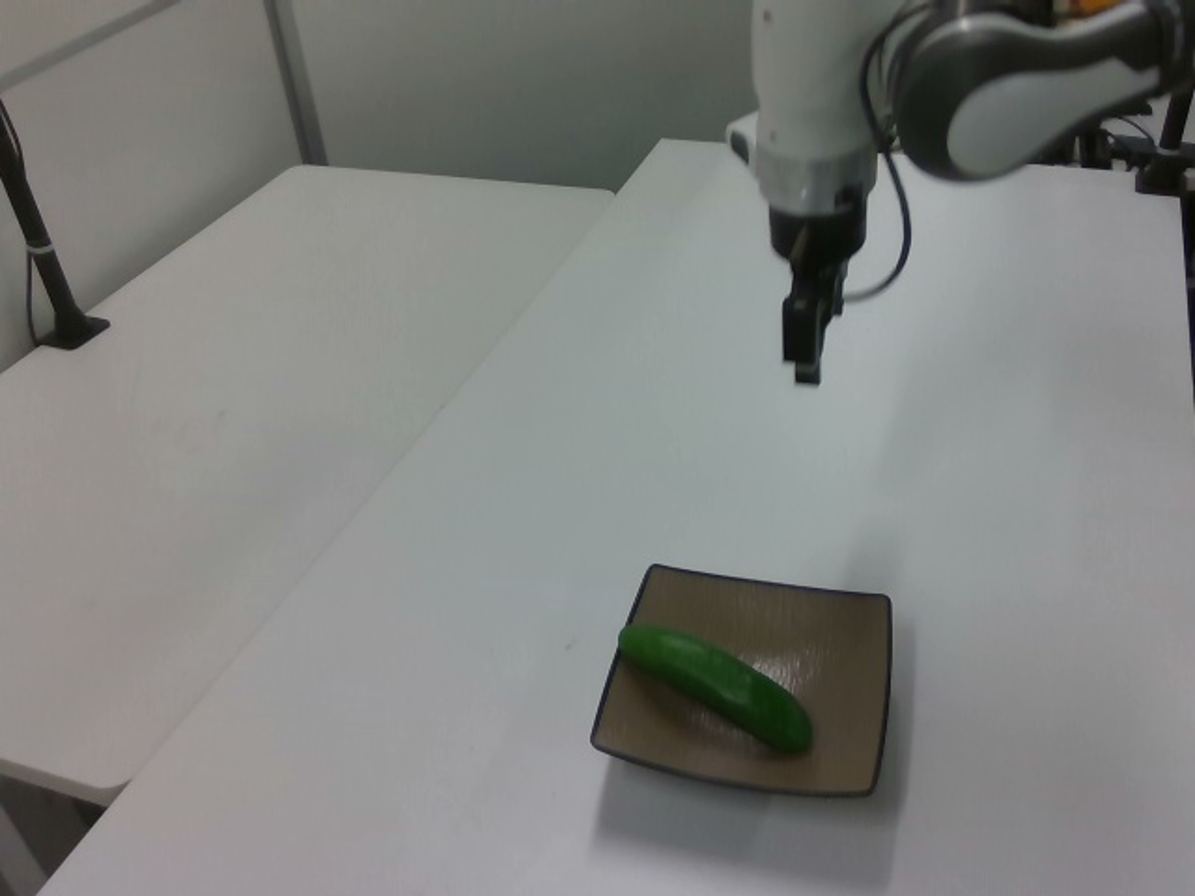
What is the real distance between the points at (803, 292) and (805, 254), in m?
0.030
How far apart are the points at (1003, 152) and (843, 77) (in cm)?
12.2
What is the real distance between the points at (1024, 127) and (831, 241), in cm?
19.0
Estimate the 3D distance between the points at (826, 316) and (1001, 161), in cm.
22.3
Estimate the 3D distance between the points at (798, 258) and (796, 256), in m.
0.002
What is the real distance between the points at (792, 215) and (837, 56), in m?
0.139
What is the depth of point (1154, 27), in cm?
68.4
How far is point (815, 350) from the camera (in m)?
0.901
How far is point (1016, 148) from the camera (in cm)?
71.3
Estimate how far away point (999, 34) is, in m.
0.692
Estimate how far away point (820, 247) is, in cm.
87.2
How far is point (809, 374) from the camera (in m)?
0.944
